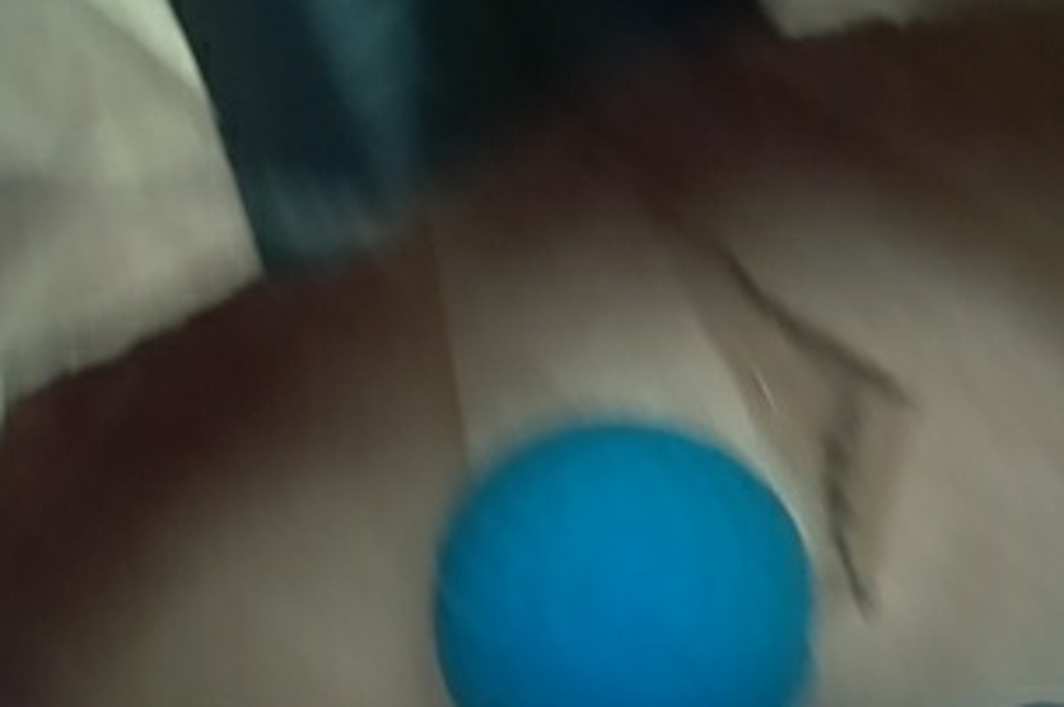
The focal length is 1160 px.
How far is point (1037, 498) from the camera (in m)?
0.141
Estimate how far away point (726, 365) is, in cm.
14.8
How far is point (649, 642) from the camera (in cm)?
11.4
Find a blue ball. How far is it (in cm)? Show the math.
Location: (628, 610)
Edge pixels: (435, 617), (810, 617)
Apparent size = 810 − 435 = 375 px
Physical size ≈ 3.8 cm
Depth = focal length × physical size / apparent size = 1160 × 3.8 / 375 = 11.8 cm
